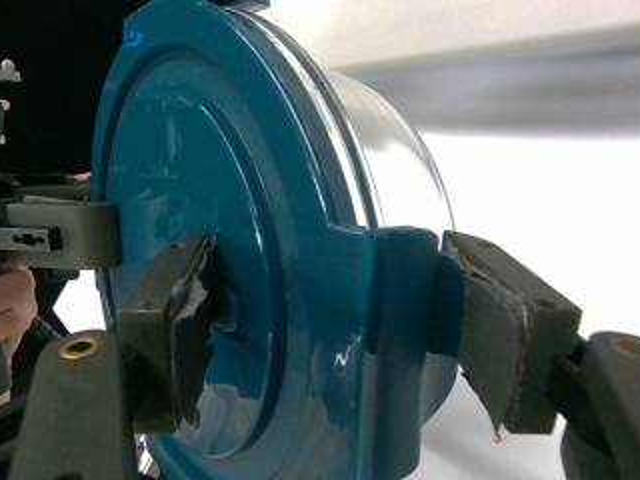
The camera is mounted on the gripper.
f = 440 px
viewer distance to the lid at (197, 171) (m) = 0.11
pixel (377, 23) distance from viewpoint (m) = 0.32
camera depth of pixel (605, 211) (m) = 0.18
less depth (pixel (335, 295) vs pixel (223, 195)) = pixel (335, 295)
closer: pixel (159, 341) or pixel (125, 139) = pixel (159, 341)
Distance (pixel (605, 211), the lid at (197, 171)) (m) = 0.17
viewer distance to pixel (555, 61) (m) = 0.23
